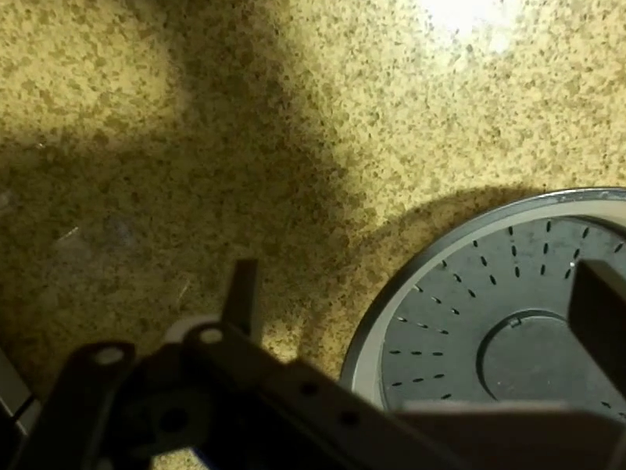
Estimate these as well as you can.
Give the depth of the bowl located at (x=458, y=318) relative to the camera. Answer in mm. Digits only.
391
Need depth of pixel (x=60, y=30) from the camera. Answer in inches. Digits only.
13.5
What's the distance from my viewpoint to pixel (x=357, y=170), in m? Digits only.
0.368
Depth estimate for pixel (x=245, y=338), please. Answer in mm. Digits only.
115
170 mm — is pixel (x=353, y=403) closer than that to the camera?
Yes
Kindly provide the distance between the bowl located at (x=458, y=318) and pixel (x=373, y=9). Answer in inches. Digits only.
8.2
